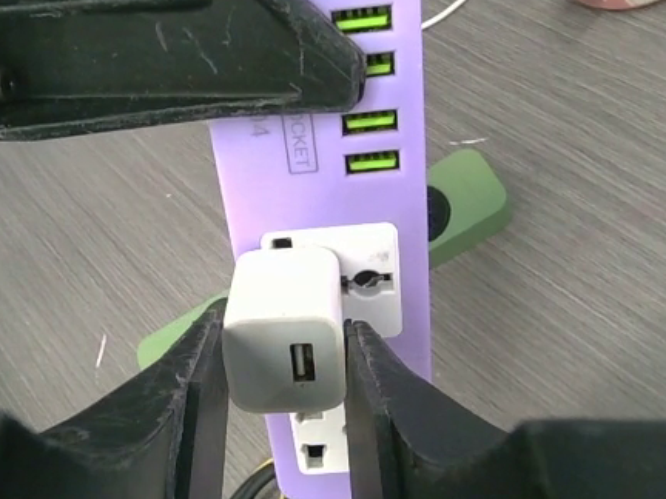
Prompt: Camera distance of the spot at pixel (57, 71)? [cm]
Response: 12.1 cm

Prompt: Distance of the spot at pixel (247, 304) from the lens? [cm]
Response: 12.6 cm

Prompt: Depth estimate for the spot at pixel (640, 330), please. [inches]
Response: 12.6 in

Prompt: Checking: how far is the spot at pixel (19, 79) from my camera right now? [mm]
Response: 121 mm

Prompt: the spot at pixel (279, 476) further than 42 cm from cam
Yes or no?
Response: no

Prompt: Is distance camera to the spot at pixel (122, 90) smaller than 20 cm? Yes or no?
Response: yes

